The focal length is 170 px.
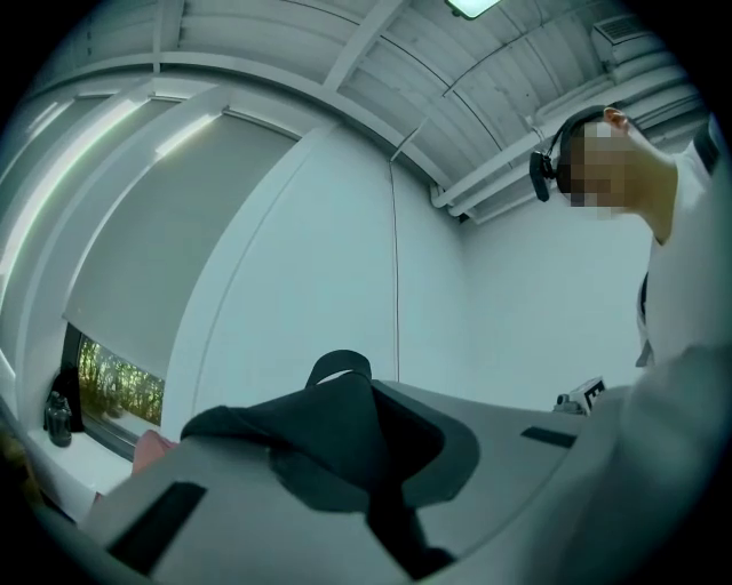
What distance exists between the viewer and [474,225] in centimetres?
146.9

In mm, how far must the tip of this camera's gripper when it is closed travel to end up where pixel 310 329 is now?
520

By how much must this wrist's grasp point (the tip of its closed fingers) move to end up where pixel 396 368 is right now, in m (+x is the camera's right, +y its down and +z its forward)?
(0.131, 0.277, 0.615)

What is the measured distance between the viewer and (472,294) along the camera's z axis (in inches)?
50.96

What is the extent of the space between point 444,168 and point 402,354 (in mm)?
1638

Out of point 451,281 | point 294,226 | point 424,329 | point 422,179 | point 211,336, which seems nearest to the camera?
point 211,336

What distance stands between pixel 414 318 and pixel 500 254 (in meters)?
1.013

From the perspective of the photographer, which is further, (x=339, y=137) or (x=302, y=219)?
(x=339, y=137)

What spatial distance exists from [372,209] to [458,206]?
2.893 feet

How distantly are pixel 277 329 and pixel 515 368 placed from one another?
4.417ft

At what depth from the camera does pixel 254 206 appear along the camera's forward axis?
556 millimetres

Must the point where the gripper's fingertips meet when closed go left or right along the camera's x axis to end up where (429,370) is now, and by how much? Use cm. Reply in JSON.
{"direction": "right", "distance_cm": 32.8}

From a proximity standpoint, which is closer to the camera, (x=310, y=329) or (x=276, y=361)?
(x=276, y=361)

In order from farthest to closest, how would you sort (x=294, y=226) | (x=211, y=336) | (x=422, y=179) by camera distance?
(x=422, y=179) > (x=294, y=226) > (x=211, y=336)

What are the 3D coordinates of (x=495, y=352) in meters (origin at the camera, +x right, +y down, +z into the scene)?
(0.909, 0.405, 0.998)

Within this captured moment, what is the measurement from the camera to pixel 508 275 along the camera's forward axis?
108.3 centimetres

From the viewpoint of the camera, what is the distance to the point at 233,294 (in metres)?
0.479

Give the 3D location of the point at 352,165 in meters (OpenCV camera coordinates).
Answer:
(-0.077, -0.820, 0.940)

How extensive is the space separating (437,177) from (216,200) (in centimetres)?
157.4

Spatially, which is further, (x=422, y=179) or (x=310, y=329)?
(x=422, y=179)

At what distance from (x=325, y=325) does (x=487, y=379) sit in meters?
1.156

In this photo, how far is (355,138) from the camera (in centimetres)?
105.8

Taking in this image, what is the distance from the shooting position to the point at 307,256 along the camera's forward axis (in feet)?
2.111

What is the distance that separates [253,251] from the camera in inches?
21.28

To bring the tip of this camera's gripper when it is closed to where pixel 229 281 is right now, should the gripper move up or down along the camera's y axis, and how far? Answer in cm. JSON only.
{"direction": "up", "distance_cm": 9.4}

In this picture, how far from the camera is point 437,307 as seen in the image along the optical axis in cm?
99.0

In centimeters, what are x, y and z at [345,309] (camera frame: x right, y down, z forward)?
(-7.5, 5.8, 67.5)
